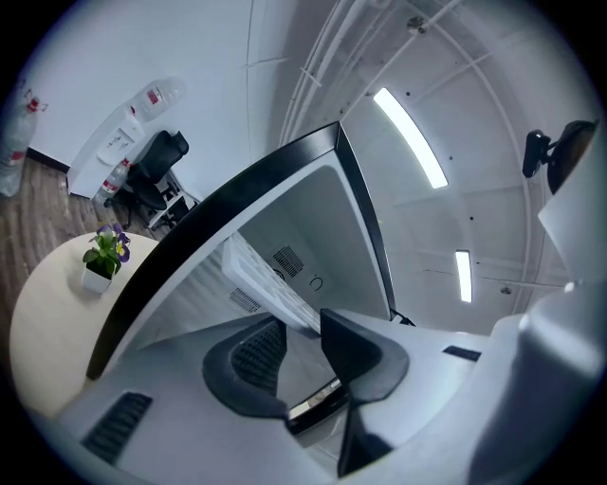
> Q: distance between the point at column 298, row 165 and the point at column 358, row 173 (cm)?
6.6
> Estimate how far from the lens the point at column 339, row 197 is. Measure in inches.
5.7
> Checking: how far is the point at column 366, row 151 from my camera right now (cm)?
255.6
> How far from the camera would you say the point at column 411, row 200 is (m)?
2.549
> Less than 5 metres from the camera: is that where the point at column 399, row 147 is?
Yep.
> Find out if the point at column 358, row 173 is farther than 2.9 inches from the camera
Yep.
